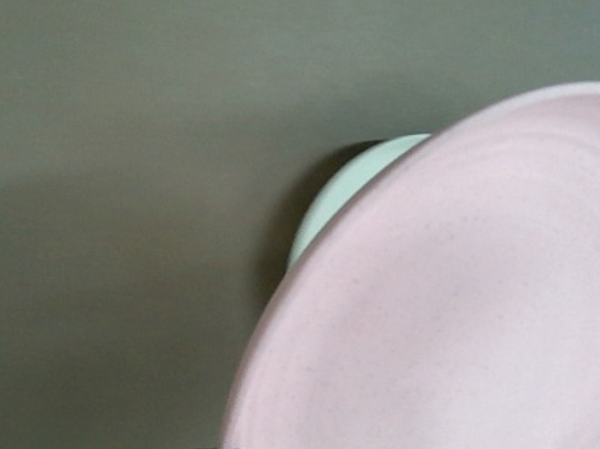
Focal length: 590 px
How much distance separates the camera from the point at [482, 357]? ~184 mm
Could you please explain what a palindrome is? A palindrome is a word or phrase that reads the same forwards and backwards, such as "level".
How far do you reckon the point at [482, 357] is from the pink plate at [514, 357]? ~12 mm
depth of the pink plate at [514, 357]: ~189 mm
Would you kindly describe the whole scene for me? A large, pale pink plate with faint speckles fills the lower right of the view and is cut off by the edge of the photo. Behind it, the rim of a pale green dish can be seen, with a dark shadow beside it. The rest of the scene is a plain, grey-brown surface.
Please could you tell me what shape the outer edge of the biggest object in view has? Curved, like a round rim
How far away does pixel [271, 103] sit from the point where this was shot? ~376 mm
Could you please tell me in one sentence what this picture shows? The picture shows part of a pale pink plate, with a pale green dish peeking out from behind it, against a plain grey-brown surface.
